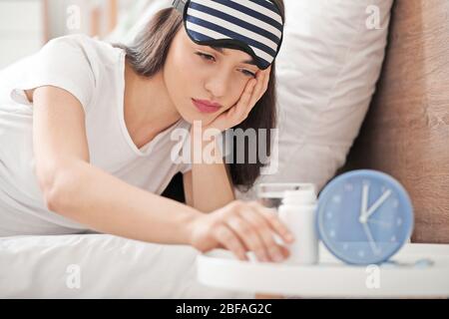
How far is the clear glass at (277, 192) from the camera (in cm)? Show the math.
Opposite edges: (256, 191), (315, 190)
Physical span ≈ 7.2 cm
Span in pixels = √((315 − 256)² + (191 − 190)²) = 59 px
Focal length ≈ 1040 px
Depth = focal length × physical span / span in pixels = 1040 × 7.2 / 59 = 126.9 cm
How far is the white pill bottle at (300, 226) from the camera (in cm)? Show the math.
Opposite edges: (299, 189), (301, 264)
Physical span ≈ 8.6 cm
Span in pixels = √((301 − 299)² + (264 − 189)²) = 75 px
Depth = focal length × physical span / span in pixels = 1040 × 8.6 / 75 = 119.3 cm
